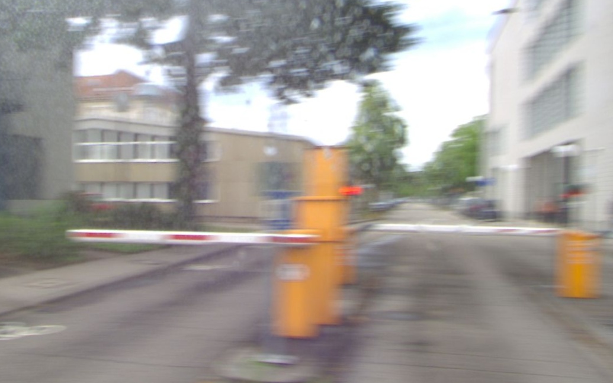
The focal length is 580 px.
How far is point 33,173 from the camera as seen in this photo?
21.0 meters

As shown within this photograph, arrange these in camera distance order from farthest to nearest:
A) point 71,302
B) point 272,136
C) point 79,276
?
point 272,136 > point 79,276 > point 71,302

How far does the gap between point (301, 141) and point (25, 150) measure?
17.8 m

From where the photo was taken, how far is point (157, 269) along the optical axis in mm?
11676

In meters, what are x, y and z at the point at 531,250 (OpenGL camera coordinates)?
(6.74, -1.74, -18.82)

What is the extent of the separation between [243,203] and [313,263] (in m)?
30.2

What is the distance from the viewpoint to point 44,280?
9.24 m

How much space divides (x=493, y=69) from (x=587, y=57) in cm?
3658

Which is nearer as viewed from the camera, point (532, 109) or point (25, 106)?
point (25, 106)

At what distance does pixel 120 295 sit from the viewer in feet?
28.3

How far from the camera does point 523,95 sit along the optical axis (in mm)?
49437

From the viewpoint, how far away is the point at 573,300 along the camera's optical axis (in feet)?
28.4

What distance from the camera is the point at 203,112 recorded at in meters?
17.6

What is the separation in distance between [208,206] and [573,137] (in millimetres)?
21017

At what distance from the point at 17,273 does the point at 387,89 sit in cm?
4286

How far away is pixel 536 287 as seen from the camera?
9748 millimetres

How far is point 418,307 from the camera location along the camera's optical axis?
8.31 meters

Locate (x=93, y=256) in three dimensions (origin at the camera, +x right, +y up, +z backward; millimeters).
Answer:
(-4751, -1390, -12441)

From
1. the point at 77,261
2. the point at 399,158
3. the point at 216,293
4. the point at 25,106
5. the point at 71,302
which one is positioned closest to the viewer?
the point at 71,302

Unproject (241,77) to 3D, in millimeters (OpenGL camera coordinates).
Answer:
(-2592, 4315, -22720)

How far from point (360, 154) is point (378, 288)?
33.9 meters

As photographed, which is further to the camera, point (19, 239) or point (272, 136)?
point (272, 136)

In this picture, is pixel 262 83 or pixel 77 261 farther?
pixel 262 83
